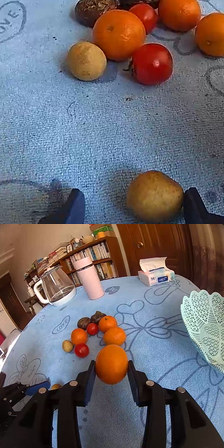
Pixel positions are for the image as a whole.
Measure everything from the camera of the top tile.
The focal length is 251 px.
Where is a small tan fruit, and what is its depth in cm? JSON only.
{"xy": [154, 196], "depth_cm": 11.0}
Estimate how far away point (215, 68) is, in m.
0.188
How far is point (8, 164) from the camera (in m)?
0.132
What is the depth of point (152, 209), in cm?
10.9
